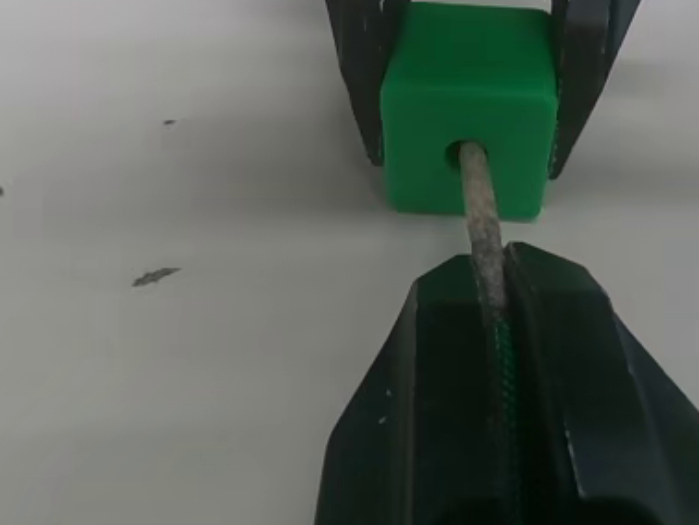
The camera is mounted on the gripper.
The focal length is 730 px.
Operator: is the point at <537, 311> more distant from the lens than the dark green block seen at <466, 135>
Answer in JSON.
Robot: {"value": false}
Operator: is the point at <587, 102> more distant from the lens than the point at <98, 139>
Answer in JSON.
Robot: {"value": false}
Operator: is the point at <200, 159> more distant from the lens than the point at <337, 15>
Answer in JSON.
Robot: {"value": true}
